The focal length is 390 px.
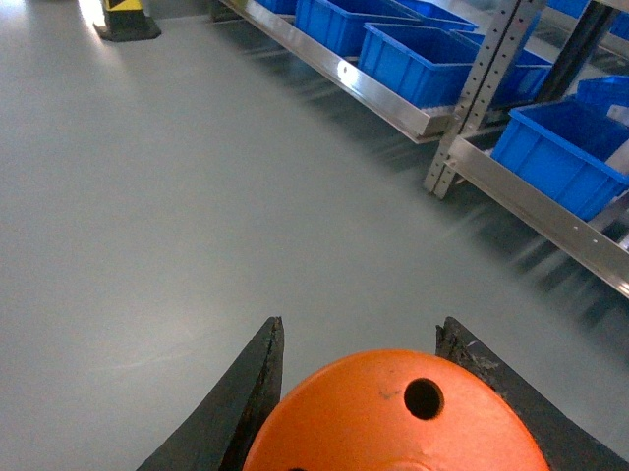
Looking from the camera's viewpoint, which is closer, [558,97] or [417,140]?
[417,140]

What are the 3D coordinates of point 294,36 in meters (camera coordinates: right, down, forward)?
(-0.116, -0.941, 1.767)

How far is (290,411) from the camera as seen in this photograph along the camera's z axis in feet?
0.213

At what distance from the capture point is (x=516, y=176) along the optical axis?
1176mm

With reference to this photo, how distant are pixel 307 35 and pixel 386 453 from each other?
1.900m

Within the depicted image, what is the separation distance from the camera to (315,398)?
0.065m

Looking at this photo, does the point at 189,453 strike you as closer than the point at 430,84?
Yes

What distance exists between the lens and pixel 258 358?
0.081m

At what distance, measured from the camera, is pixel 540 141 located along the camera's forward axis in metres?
1.104

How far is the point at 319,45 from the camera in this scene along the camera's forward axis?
1.652 m

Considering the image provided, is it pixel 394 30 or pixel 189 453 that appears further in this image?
pixel 394 30

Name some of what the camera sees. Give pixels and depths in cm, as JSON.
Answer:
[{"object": "orange cap", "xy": [393, 423], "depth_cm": 6.1}]

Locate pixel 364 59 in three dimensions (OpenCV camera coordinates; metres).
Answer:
(0.173, -0.730, 1.539)

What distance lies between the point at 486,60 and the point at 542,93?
2.410 ft

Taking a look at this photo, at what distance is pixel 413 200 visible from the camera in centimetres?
164.9

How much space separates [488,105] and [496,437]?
4.732 ft

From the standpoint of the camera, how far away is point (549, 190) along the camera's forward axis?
1.135m

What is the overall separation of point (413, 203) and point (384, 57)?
1.887 ft
